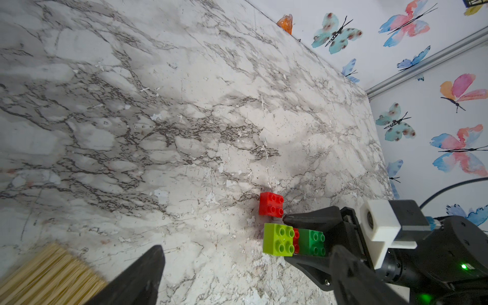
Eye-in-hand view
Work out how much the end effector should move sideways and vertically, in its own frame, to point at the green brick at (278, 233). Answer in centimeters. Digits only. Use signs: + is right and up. (3.5, -6.5)
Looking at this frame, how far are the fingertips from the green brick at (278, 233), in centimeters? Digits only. 10.0
